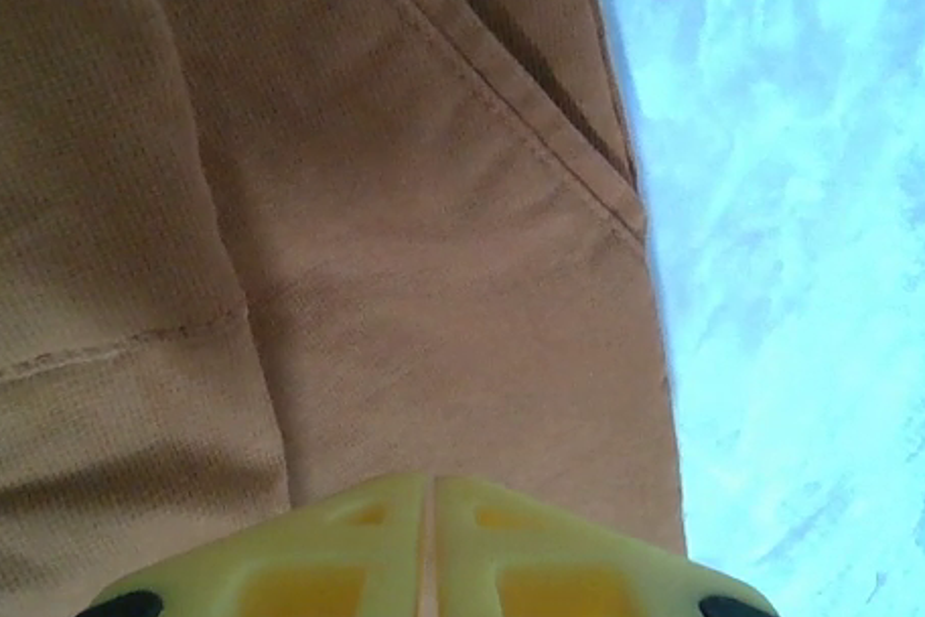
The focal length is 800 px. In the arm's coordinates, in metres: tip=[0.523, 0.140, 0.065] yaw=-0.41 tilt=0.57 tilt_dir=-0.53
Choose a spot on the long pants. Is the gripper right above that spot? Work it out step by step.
Long pants: pixel (197, 173)
Where the gripper would land: (284, 317)
Error right in the picture: about -0.010 m
Error up in the picture: about 0.030 m
Picture right, in the arm's axes = (cos(yaw), sin(yaw)) = (cos(-0.41), sin(-0.41)) = (0.917, -0.399)
Picture up, in the arm's axes = (-sin(yaw), cos(yaw)) = (0.399, 0.917)
Move = error right * picture right + error up * picture up = -0.010 * (0.917, -0.399) + 0.030 * (0.399, 0.917) = (0.003, 0.032) m
New position = tip + move = (0.523, 0.140) + (0.003, 0.032) = (0.526, 0.172) m
Length of the move = sqrt(0.003^2 + 0.032^2) = 0.032 m
Lined up (within 0.02 m)? 0.032 >= 0.02, so no
